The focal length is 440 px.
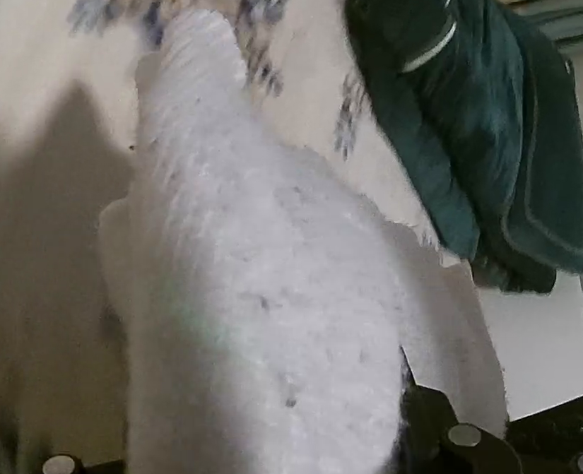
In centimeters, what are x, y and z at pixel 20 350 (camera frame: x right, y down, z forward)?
(-12.7, 5.2, 17.0)

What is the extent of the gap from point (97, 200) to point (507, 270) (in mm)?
875

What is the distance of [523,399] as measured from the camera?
88.6 cm

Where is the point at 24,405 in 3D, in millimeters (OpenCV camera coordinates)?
(-125, 77, 164)

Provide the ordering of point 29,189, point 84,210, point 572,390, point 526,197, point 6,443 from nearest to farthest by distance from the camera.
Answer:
point 6,443 → point 29,189 → point 84,210 → point 526,197 → point 572,390

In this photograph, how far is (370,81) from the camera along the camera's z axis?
0.560 m

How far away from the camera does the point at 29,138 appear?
0.620 feet

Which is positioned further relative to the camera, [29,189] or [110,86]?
[110,86]

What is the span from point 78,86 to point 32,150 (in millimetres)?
51

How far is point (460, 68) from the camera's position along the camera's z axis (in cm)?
56.0

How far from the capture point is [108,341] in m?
0.213

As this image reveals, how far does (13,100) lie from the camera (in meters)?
0.181

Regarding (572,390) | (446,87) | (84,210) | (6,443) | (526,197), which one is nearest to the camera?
(6,443)

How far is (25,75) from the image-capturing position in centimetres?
18.7

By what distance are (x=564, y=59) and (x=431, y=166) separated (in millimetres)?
665

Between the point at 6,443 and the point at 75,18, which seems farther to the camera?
the point at 75,18

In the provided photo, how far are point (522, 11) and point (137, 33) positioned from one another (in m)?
1.351

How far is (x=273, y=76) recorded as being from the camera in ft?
1.280

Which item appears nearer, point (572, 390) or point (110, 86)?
point (110, 86)

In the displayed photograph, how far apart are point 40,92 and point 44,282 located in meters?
0.099

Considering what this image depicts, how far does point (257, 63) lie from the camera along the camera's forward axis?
374mm

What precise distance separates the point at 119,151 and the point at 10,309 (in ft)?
0.369

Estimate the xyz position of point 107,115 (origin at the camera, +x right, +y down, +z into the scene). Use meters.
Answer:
(-0.109, -0.071, 0.234)
